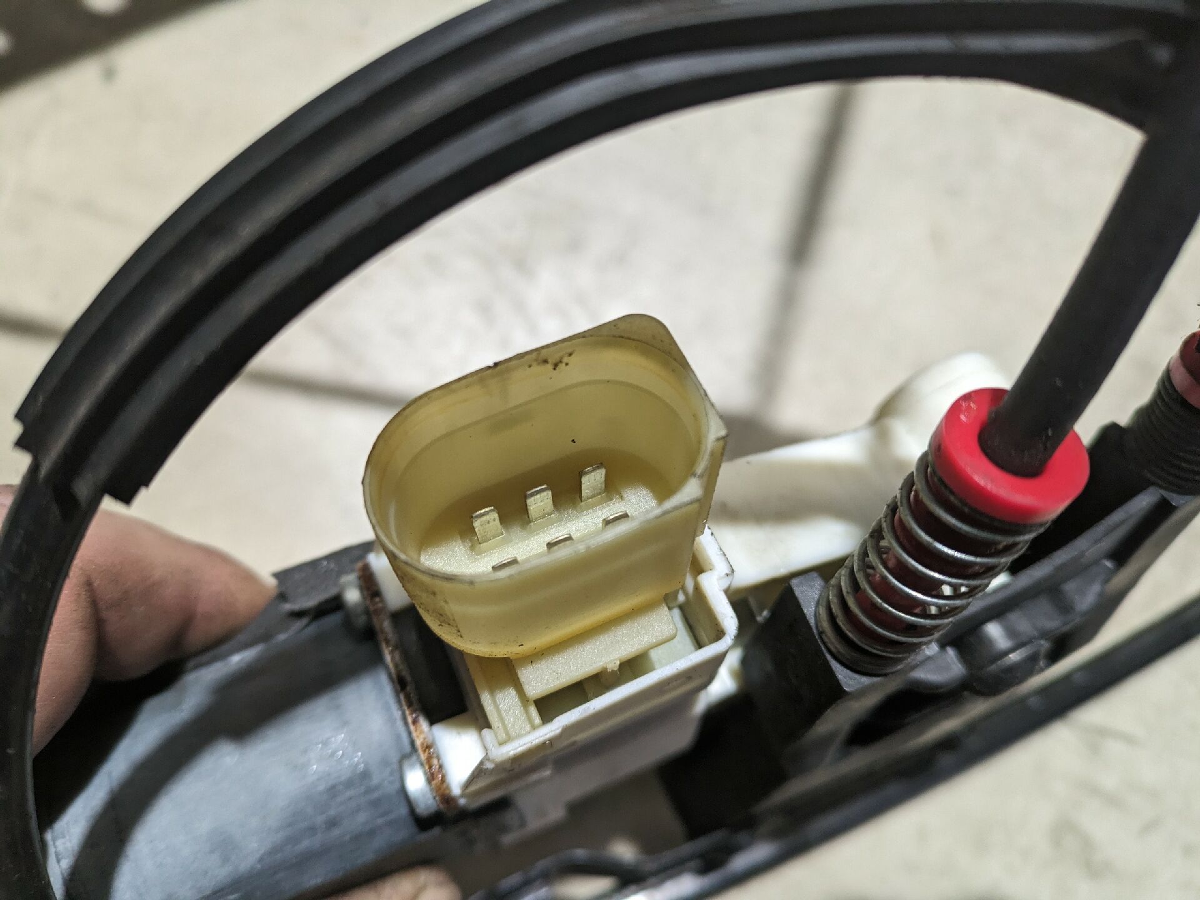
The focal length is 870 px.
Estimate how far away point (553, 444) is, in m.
0.077
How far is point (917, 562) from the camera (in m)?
0.089
